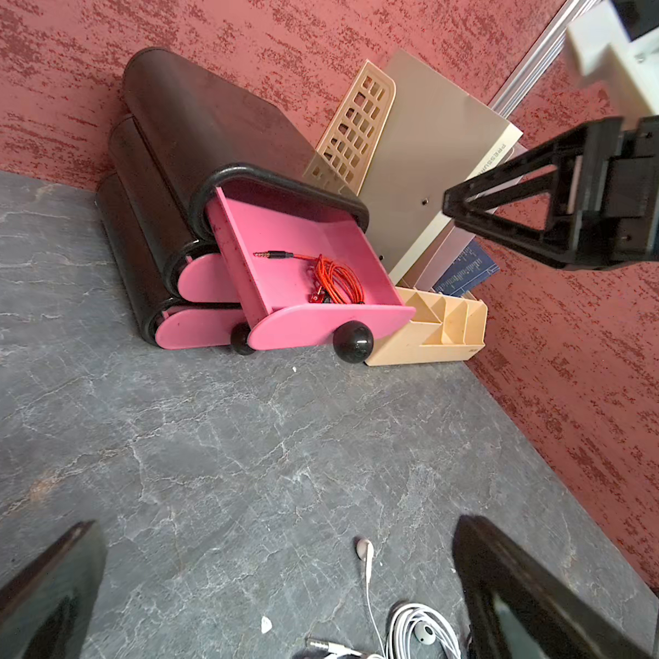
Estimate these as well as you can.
Gripper needs to go left or right to reach the white earbud at column 363, row 547? Answer in a sentence.
The white earbud at column 363, row 547 lies to the gripper's right.
Tell me the along-axis distance from the gripper's tips to the white earbud at column 363, row 547. Answer in a sentence.
Measured along the approach axis, the fingertips are short of the white earbud at column 363, row 547 by 5.6 in.
